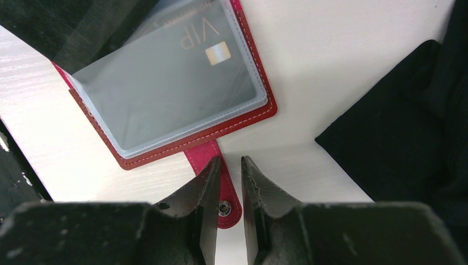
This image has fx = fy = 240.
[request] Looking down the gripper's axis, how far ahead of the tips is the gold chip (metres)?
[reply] 0.024 meters.
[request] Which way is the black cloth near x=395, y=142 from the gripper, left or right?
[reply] Right.
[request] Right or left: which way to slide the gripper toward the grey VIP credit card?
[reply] Left.
